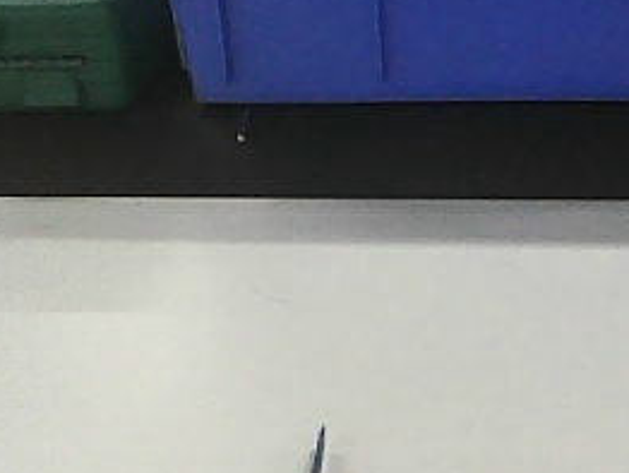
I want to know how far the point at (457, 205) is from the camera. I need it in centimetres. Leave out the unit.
71.2
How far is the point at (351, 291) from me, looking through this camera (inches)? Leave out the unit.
24.4
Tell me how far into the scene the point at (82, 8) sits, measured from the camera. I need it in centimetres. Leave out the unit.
76.2
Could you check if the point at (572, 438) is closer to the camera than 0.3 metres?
nope
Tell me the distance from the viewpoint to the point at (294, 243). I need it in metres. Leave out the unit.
0.677
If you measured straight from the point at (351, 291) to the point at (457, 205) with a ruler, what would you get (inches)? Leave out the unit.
4.8
